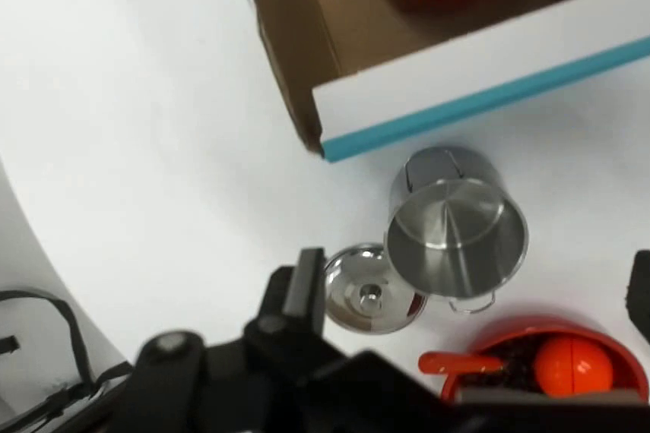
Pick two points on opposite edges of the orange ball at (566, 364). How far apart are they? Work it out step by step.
Physical size ≈ 5.8 cm
Opposite edges: (534, 369), (611, 359)
Apparent size = sqrt((611 - 534)^2 + (369 - 359)^2) = 78 px
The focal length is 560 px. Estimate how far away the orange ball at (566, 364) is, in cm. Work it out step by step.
Distance from the camera = focal length * physical size / apparent size = 560 * 5.8 / 78 = 41.6 cm
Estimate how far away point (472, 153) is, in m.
0.408
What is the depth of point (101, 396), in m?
0.738
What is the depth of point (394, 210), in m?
0.354
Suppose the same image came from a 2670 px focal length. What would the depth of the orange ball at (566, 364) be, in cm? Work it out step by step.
Distance from the camera = focal length * physical size / apparent size = 2670 * 5.8 / 78 = 198.5 cm
